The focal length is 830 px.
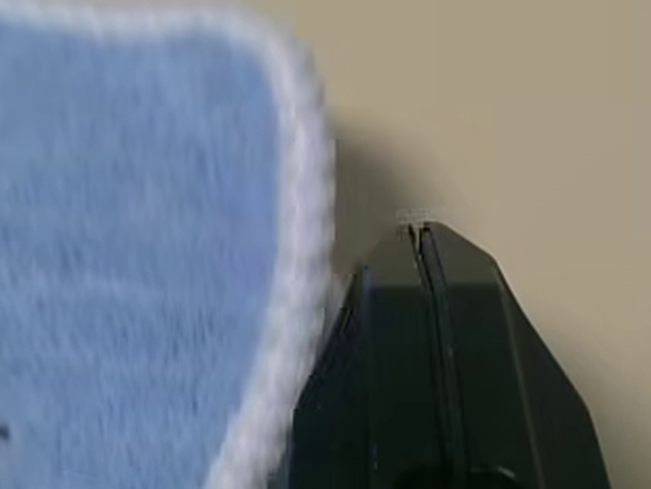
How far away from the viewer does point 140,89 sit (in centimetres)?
15.9

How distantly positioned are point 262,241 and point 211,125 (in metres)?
0.027

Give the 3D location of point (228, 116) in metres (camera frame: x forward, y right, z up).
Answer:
(0.150, -0.017, 0.023)

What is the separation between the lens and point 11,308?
14.9 centimetres

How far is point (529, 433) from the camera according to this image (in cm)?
8.5

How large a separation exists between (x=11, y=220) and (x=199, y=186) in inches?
1.46

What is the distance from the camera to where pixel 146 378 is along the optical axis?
137 millimetres

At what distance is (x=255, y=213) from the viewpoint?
14.1cm

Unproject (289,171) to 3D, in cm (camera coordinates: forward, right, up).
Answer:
(14.0, -0.6, 1.2)

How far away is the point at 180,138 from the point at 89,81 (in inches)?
0.99

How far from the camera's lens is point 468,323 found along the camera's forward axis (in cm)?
9.8

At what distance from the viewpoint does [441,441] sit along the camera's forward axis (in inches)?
3.34

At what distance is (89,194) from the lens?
154mm

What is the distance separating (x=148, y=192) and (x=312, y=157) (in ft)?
0.105

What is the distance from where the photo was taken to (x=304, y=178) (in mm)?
138

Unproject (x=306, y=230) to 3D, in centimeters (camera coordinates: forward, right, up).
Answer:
(13.3, -0.3, 0.2)
